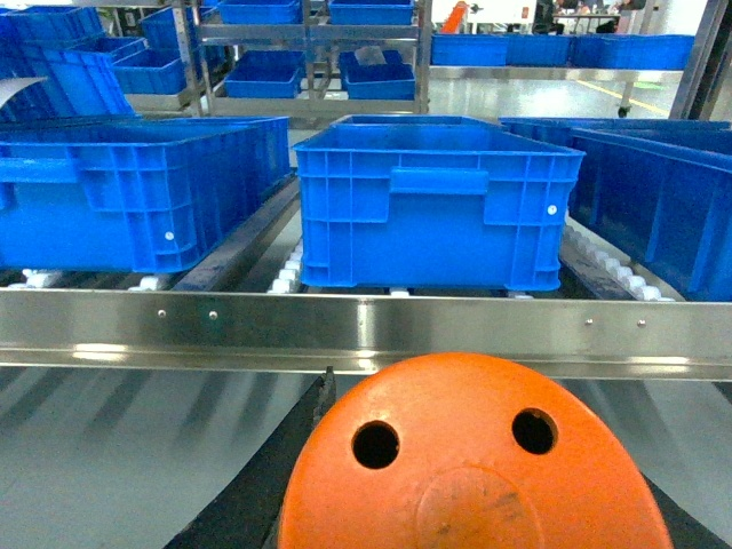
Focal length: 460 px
Query: Tell me the distance between the camera and pixel (x=138, y=268). Roughly is fine.
Result: approximately 57 cm
Query: Compute the depth of pixel (x=623, y=249) in camera coordinates. Roughly is fine.
Result: approximately 71 cm
Query: distance from camera to pixel (x=460, y=455)? Roughly is fine.
Result: approximately 7 cm
Query: delta depth pixel (x=344, y=138) vs pixel (x=450, y=358)? Roughly is fine.
Result: approximately 80 cm
Query: Would pixel (x=280, y=309) be more than 21 cm from the camera in this shot?
Result: yes
Query: What's the camera's distance to pixel (x=41, y=167)? Roughly is fine.
Result: approximately 52 cm
Query: Please estimate how far pixel (x=450, y=358) lies from pixel (x=623, y=249). Roughly is fine.
Result: approximately 74 cm
